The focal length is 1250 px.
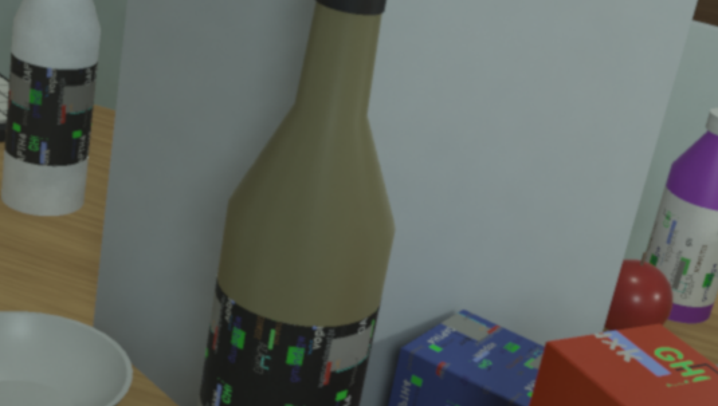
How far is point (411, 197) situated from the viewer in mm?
639

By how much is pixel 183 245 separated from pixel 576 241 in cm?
23.9

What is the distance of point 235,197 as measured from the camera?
1.805 ft

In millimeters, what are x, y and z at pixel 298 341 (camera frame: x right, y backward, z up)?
(-26, -544, -60)

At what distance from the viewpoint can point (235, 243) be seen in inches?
21.42

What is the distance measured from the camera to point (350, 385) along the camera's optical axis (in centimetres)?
57.0

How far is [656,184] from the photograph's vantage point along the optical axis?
1.345m

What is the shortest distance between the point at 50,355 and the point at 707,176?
0.484 metres

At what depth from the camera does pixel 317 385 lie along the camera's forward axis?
55.6cm

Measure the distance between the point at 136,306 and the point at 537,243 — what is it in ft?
0.797

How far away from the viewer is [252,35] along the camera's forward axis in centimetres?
63.4

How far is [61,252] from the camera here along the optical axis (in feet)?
2.906

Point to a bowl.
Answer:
[14, 378]

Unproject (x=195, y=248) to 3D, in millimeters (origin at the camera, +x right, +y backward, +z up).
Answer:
(-91, -700, -25)

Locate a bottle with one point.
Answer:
(298, 283)
